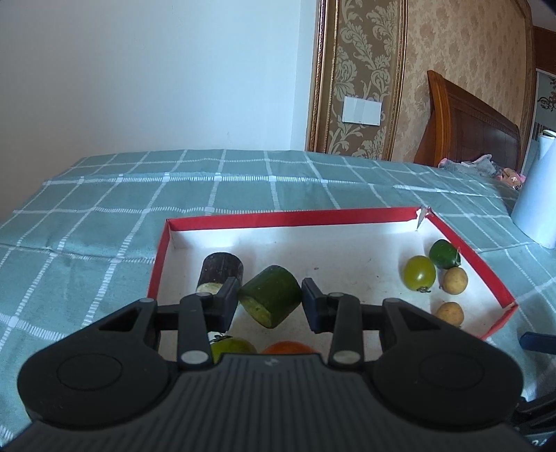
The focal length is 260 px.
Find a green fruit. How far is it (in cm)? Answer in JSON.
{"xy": [444, 256], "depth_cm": 23.1}
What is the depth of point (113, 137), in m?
0.658
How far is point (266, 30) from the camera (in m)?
0.644
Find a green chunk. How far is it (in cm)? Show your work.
Pixel: (271, 295)
Opposite edges: (250, 315), (292, 275)
Apparent size = sqrt((292 - 250)**2 + (315 - 275)**2) = 58 px
True size ~ 3.2 cm
Distance from the camera = focal length * true size / apparent size = 260 * 3.2 / 58 = 14.3 cm
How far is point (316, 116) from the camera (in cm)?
74.9
